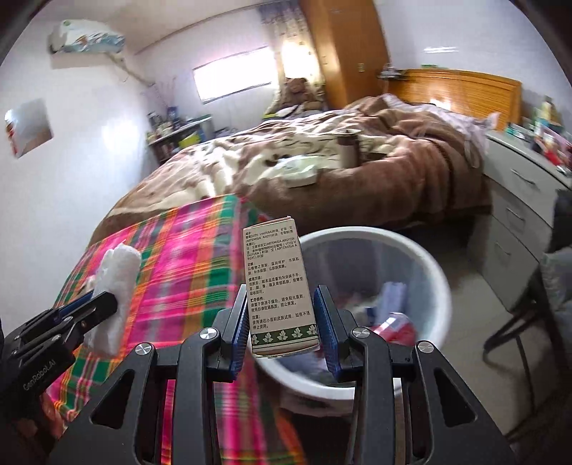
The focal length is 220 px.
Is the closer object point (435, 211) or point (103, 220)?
point (435, 211)

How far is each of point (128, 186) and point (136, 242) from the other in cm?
173.7

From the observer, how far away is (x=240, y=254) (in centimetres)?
36.9

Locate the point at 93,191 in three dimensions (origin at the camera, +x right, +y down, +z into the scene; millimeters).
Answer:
(-1486, -370, 1259)

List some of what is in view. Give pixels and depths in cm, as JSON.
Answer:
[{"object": "small box", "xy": [279, 285], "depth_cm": 10.1}]

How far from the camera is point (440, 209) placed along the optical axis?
23.51 inches

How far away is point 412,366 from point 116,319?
0.627 feet

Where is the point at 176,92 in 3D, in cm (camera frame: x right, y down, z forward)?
(-130.4, -183.1, 210.7)

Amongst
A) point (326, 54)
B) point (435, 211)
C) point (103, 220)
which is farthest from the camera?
point (326, 54)

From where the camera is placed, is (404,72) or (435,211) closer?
(435,211)

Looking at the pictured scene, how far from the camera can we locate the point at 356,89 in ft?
5.186

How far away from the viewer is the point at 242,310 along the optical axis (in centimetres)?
9.6

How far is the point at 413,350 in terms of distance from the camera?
66 mm

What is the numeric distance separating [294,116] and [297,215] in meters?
1.876

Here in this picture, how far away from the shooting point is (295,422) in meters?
0.199

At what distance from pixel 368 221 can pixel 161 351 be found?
633mm

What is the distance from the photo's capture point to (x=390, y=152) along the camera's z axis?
685mm

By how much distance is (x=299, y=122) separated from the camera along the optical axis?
58.95 inches
